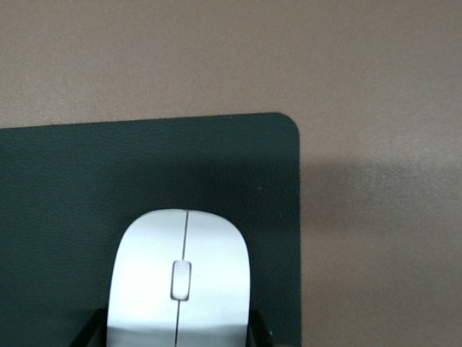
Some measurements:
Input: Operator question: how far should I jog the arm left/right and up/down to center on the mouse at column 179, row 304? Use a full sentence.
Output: The sideways and vertical offset from the gripper's axis to the mouse at column 179, row 304 is 0.1 inches to the right and 1.2 inches up.
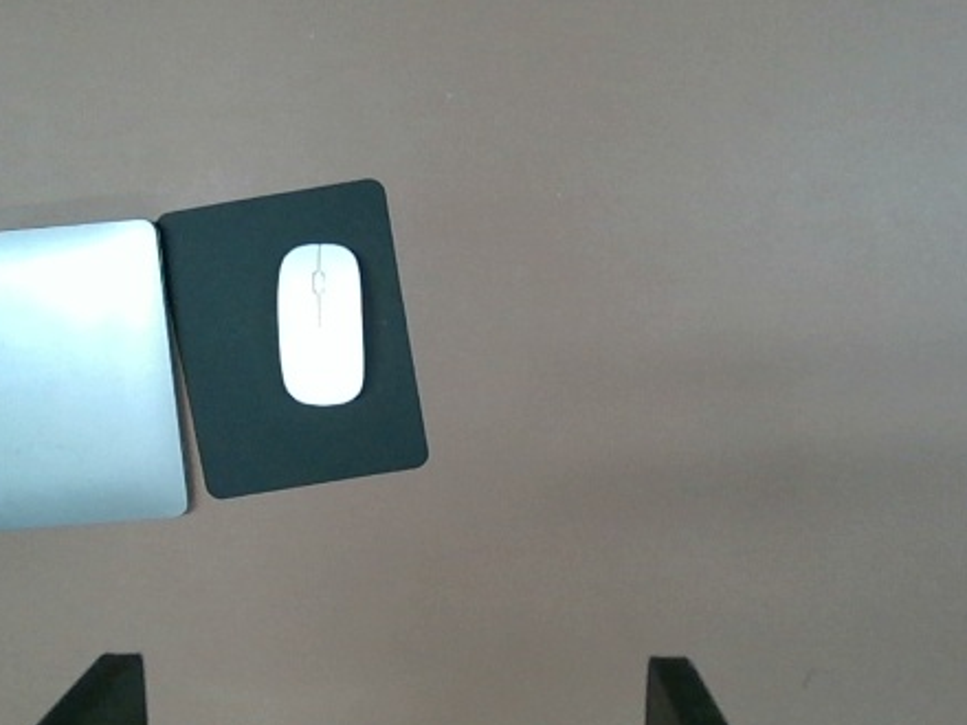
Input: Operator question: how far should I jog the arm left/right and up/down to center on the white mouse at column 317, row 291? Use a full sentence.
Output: The sideways and vertical offset from the gripper's axis to the white mouse at column 317, row 291 is 3.2 inches to the left and 3.3 inches up.
